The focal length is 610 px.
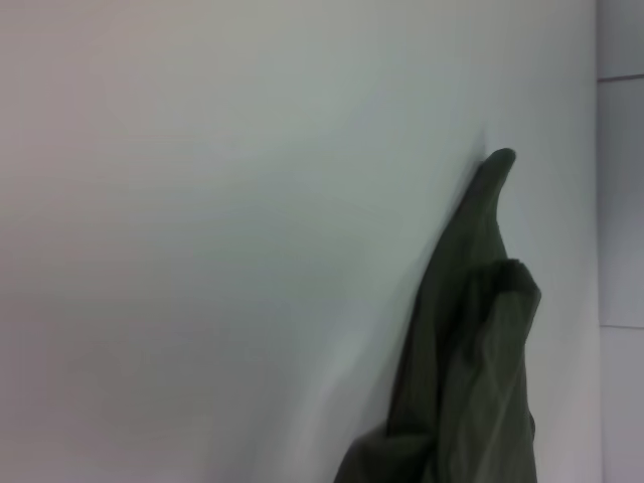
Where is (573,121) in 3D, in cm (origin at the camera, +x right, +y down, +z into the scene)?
(26.8, -13.0, 64.5)

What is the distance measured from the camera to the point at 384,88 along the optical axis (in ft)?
0.67

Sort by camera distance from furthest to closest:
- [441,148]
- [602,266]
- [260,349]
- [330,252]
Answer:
[602,266], [441,148], [330,252], [260,349]

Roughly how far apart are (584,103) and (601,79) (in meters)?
0.15

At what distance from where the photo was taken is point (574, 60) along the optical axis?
2.114ft

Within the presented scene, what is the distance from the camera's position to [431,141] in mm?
250

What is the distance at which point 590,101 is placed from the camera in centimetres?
78.4

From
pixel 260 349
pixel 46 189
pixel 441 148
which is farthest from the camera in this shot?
pixel 441 148

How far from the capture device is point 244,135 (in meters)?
0.13

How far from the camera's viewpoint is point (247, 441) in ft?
0.45

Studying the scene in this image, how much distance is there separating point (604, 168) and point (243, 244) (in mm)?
863

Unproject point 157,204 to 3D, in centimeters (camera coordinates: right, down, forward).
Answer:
(-2.8, -0.7, 11.0)

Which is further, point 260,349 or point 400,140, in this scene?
point 400,140

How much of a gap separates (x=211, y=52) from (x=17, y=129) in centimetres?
4.8

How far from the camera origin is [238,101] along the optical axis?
0.13 meters

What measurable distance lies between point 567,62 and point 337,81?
0.51m

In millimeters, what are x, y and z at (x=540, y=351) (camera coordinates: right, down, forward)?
(183, 86, 502)

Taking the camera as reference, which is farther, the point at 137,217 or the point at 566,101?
the point at 566,101

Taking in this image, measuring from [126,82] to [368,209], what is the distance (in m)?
0.11

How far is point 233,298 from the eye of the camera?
0.13 meters

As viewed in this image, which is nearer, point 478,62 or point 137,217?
point 137,217

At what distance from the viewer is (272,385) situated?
0.15 metres
